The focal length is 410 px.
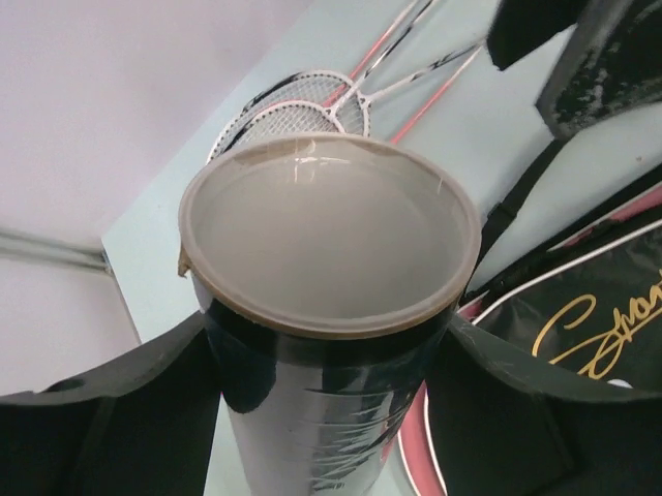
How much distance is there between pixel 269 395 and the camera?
3.84 inches

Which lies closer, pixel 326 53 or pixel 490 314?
pixel 490 314

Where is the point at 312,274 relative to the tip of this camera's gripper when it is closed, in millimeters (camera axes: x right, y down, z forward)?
(-3, -13, -48)

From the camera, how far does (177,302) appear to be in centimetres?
56.5

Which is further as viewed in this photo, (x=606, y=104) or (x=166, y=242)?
(x=166, y=242)

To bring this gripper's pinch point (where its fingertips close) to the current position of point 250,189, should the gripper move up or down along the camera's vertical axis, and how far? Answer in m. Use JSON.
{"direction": "up", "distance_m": 0.036}

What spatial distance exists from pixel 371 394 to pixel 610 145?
39.2cm

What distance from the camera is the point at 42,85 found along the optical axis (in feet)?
1.495

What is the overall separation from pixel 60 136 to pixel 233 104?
0.227 meters

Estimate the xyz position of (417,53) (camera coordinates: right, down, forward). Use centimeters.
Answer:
(9.9, -23.8, 47.9)

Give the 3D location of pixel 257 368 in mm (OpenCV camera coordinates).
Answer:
(-17, 26, 93)

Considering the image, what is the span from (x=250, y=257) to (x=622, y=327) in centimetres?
32.9

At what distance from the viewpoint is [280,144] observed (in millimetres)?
125

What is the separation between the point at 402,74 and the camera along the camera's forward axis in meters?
0.482

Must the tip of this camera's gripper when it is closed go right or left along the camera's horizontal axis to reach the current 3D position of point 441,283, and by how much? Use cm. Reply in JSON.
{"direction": "right", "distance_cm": 2.7}

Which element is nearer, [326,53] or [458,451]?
[458,451]

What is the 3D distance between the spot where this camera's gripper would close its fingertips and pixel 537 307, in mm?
263

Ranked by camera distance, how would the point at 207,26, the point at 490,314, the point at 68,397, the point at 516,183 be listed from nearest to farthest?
1. the point at 68,397
2. the point at 490,314
3. the point at 516,183
4. the point at 207,26

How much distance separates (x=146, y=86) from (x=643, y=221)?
1.842 ft

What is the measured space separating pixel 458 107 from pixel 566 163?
0.127m

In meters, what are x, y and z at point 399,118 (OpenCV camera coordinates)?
(0.076, -0.158, 0.472)

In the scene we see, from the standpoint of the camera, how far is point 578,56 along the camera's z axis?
0.322 ft

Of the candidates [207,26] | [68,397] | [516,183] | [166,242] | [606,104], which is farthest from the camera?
[166,242]

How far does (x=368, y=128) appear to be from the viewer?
48.2cm

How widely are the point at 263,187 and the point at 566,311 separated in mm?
308

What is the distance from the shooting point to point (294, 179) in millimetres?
124

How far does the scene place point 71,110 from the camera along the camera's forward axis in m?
0.492
